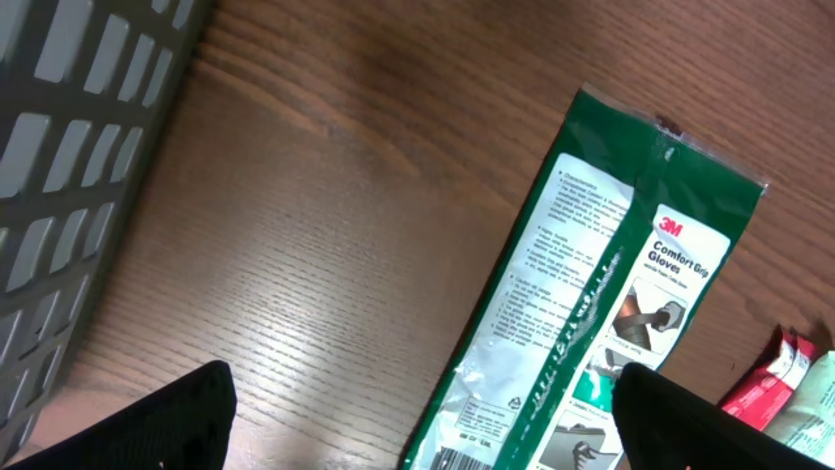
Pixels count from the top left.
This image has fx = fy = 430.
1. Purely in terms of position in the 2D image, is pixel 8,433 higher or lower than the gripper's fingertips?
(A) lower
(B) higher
A
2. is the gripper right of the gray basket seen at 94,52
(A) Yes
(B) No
A
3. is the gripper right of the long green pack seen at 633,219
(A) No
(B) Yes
A
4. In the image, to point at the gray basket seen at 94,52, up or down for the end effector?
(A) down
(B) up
B
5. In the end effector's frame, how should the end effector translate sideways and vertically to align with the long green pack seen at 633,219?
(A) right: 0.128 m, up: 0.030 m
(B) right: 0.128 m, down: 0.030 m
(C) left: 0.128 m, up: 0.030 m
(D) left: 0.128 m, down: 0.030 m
B
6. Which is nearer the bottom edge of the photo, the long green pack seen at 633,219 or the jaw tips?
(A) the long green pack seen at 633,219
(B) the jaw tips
B
